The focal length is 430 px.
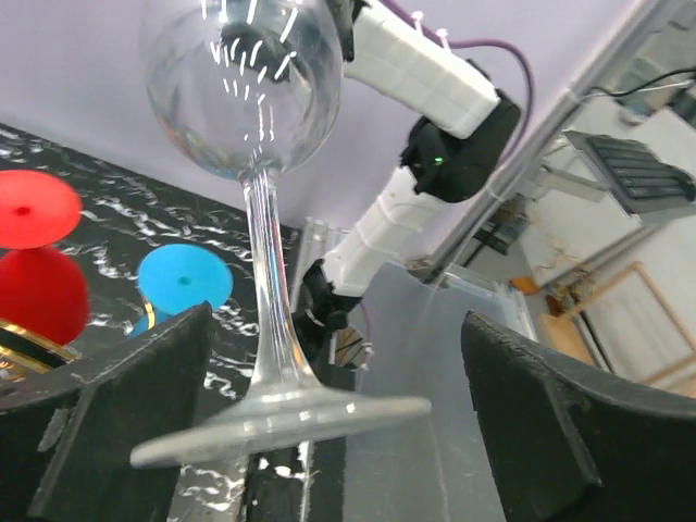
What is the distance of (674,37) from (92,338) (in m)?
0.949

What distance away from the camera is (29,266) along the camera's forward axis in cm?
35.6

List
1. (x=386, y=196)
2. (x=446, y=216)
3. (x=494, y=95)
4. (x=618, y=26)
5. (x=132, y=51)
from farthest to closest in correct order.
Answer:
(x=446, y=216) → (x=132, y=51) → (x=618, y=26) → (x=386, y=196) → (x=494, y=95)

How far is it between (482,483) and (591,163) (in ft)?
1.738

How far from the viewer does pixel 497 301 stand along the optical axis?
1012 mm

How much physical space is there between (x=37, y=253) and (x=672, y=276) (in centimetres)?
266.3

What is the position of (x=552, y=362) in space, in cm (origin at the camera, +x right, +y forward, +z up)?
(4.7, 9.3, -2.2)

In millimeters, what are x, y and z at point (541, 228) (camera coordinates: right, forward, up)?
(1326, 2800, 231)

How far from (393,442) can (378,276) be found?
34.5 centimetres

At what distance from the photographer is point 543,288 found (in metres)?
2.677

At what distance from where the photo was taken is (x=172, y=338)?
0.114 metres

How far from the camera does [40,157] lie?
0.725 meters

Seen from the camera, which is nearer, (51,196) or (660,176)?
(51,196)

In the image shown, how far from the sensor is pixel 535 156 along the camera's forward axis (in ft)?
2.434

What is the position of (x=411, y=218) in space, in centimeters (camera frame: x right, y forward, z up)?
(8.4, 50.1, 5.4)

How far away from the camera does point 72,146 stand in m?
0.792

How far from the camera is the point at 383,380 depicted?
0.714 m

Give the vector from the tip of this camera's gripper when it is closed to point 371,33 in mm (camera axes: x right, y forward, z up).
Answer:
(26, 177, 197)

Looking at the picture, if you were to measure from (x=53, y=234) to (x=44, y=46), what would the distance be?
22.59 inches

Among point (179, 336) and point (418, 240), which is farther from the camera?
point (418, 240)

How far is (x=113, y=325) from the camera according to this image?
0.581 m

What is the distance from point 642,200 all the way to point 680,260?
6.402 ft

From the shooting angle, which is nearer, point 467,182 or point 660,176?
point 467,182

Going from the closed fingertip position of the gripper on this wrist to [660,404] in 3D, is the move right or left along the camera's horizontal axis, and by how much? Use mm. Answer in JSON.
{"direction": "right", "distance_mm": 53}

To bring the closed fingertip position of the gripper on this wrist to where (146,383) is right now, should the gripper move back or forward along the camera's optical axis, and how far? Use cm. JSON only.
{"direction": "back", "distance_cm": 5.0}

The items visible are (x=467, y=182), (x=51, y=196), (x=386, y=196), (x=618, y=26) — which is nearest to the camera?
(x=51, y=196)

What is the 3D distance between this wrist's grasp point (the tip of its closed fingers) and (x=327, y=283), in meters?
0.449
